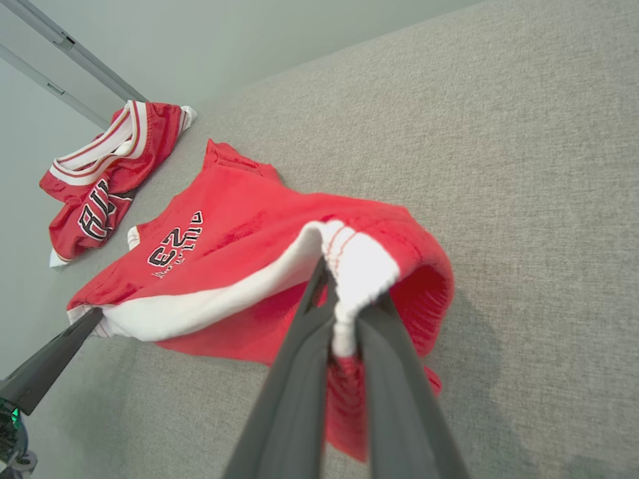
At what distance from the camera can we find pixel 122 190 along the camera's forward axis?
0.427 metres

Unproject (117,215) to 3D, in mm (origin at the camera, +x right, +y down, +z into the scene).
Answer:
(-243, -29, 422)

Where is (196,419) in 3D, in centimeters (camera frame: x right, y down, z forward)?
(-7.8, 11.4, 22.3)

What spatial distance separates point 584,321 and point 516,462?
62mm

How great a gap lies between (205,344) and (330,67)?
27.3cm

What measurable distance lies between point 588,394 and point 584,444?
18mm

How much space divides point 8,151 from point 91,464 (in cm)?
74.6

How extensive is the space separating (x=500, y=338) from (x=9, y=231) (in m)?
0.916

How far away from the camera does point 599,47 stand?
0.607 ft

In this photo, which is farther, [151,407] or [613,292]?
[151,407]

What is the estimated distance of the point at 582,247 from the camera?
0.146 m

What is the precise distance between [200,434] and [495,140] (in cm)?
24.9

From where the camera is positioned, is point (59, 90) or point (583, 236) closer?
point (583, 236)

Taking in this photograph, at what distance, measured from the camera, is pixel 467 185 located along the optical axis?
0.188 meters

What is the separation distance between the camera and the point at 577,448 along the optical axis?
0.399 ft

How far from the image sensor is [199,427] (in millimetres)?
219

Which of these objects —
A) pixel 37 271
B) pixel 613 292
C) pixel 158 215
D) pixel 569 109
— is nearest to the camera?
pixel 613 292

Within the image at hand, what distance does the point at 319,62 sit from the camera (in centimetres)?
36.0

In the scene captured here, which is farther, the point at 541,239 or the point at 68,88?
the point at 68,88

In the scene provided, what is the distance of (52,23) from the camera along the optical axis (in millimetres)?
784

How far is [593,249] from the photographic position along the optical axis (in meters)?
0.143

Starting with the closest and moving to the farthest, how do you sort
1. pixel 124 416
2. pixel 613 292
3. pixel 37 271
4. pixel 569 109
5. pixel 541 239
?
pixel 613 292, pixel 541 239, pixel 569 109, pixel 124 416, pixel 37 271

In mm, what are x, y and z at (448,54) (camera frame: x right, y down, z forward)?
(96, -138, 250)
